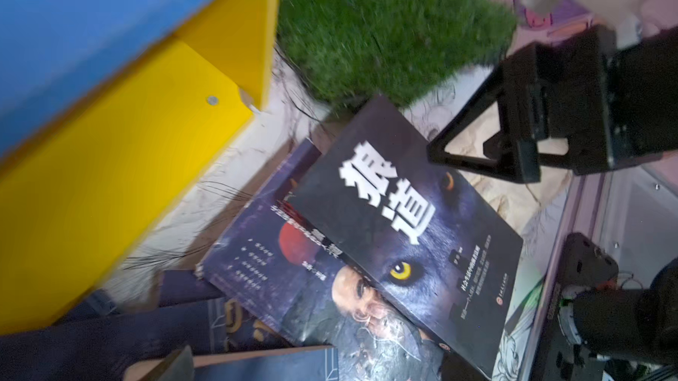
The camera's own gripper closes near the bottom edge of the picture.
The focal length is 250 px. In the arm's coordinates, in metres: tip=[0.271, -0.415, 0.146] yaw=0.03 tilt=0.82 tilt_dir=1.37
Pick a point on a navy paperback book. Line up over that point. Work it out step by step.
Navy paperback book: pixel (408, 221)
Going straight down, the gripper lands at: (284, 339)
Error right in the image ~ 0.108 m
Error up in the image ~ 0.092 m
Image right, in the arm's axes = (cos(yaw), sin(yaw)) = (cos(0.03), sin(0.03)) = (1.000, 0.030)
Image up, in the arm's axes = (-sin(yaw), cos(yaw)) = (-0.030, 1.000)
Move = error right * image right + error up * image up = 0.108 * (1.000, 0.030) + 0.092 * (-0.030, 1.000) = (0.105, 0.095) m
Target = tip + move = (0.271, -0.415) + (0.105, 0.095) = (0.376, -0.320) m
Distance to move = sqrt(0.105**2 + 0.095**2) = 0.142 m
Lined up before the move (within 0.02 m)? 0.142 >= 0.02, so no
